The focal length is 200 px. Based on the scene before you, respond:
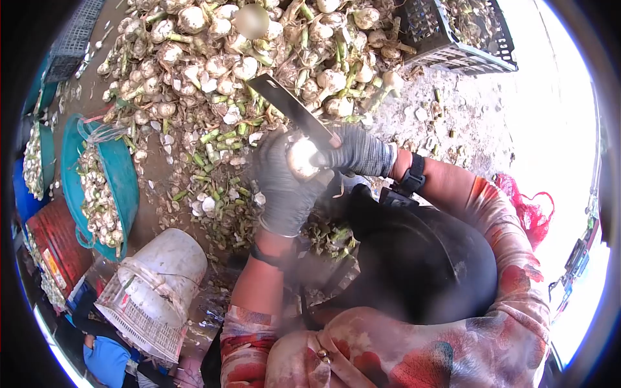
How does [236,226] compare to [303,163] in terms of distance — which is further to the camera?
[236,226]

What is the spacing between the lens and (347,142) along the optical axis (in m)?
0.284

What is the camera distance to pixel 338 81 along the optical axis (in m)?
0.352

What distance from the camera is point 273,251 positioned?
28.5cm

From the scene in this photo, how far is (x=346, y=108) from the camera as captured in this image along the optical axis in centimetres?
42.3

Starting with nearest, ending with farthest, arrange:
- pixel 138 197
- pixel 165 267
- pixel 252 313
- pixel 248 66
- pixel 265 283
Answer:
1. pixel 252 313
2. pixel 265 283
3. pixel 248 66
4. pixel 165 267
5. pixel 138 197

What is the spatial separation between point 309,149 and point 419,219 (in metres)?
0.177

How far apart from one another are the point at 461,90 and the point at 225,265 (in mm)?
989

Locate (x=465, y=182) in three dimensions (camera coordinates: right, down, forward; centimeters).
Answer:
(23.4, -2.4, 23.5)

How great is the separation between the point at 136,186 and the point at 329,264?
0.712 meters

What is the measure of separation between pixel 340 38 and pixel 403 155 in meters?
0.265

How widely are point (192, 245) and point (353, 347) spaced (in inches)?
23.20

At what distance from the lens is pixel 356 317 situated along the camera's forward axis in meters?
0.181

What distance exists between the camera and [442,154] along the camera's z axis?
50.9cm

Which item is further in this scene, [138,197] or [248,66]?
[138,197]

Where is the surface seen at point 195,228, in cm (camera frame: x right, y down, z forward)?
(-38.7, 10.1, 57.5)

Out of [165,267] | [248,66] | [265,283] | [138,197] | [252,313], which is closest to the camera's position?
[252,313]

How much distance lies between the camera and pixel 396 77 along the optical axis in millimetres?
381

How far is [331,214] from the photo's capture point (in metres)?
0.544

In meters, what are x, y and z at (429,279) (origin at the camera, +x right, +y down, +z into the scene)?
(0.105, 0.072, 0.143)

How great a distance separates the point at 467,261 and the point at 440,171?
17.0 centimetres

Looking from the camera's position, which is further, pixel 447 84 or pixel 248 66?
pixel 447 84

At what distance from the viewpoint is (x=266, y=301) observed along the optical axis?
0.951 feet
